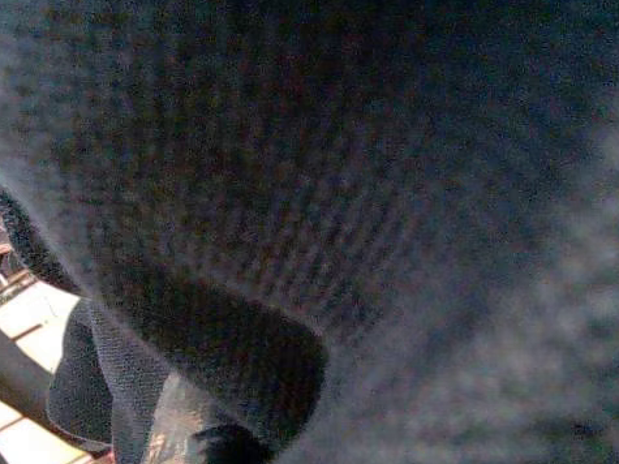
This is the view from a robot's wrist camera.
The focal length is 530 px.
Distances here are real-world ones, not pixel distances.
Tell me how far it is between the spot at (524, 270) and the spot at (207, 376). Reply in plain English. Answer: Measured point to point, the spot at (524, 270) and the spot at (207, 376) are 42 mm apart.
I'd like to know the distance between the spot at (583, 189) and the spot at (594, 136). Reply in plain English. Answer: Going straight from the spot at (583, 189) to the spot at (594, 136) covers 7 mm.
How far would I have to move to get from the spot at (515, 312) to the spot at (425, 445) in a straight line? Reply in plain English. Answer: The spot at (515, 312) and the spot at (425, 445) are 21 mm apart.
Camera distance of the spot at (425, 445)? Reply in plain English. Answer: The distance between the camera and the spot at (425, 445) comes out to 68 mm.
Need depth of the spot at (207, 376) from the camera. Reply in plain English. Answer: Judging by eye, the spot at (207, 376) is 63 mm from the camera.
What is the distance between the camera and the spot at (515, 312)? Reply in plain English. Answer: Relative to the camera, the spot at (515, 312) sits at a depth of 66 mm.
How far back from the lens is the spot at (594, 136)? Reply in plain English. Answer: From the viewpoint of this photo, the spot at (594, 136) is 66 mm away.
